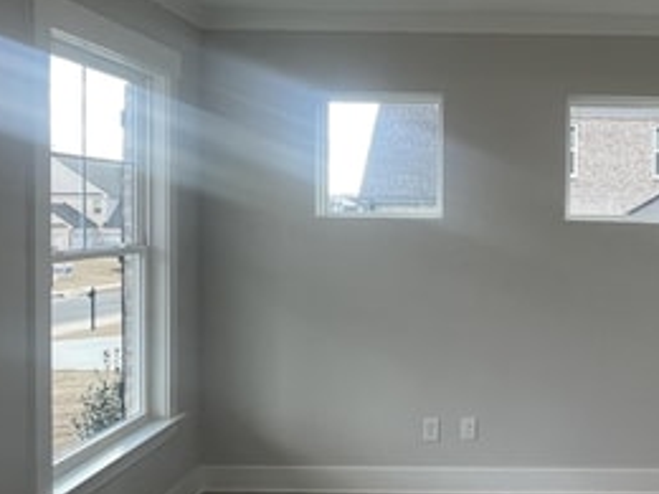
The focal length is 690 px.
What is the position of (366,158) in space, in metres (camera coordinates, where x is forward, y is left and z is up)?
(3.78, -0.23, 0.48)

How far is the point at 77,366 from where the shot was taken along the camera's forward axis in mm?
3178

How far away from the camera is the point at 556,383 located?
3.52 m

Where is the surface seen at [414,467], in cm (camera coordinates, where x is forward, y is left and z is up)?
(374, -48, -117)

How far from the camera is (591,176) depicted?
3.46 m

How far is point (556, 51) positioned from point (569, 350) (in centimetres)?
159

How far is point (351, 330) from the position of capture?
3.78 m

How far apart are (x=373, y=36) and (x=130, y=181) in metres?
1.37

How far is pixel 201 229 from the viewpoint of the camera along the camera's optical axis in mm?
3933

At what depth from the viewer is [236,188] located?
388 centimetres

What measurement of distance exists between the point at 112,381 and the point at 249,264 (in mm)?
851

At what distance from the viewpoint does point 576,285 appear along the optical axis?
3481 millimetres

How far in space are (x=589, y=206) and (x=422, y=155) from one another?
0.94 meters

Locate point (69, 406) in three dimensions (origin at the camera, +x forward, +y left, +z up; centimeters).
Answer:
(315, 97, -63)

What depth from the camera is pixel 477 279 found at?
3.60m

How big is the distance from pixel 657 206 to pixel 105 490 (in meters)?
2.86

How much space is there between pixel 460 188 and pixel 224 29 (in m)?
1.48

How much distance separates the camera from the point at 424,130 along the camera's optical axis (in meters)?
3.70
